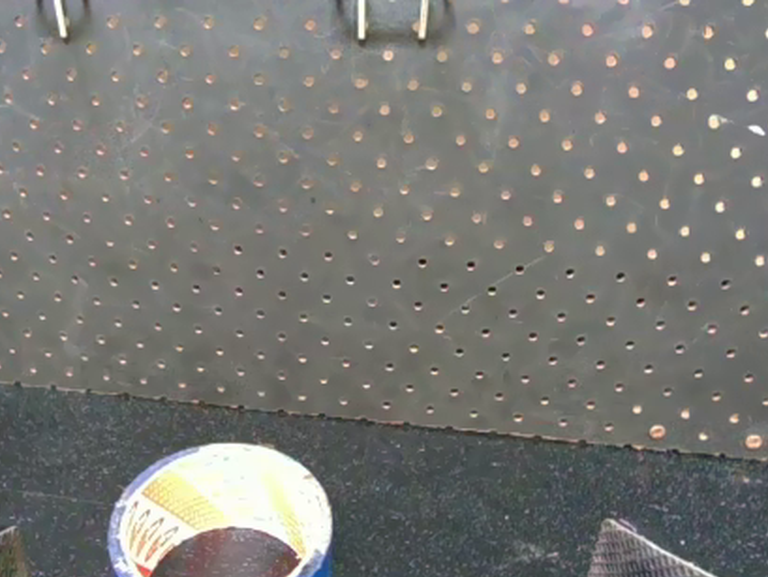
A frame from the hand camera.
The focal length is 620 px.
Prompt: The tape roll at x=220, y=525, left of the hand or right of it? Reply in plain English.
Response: I'd say left.

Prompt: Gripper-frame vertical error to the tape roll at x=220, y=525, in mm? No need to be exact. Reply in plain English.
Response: Move 139 mm down.

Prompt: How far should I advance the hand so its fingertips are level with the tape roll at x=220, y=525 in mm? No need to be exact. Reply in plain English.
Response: 141 mm from the fingertips.

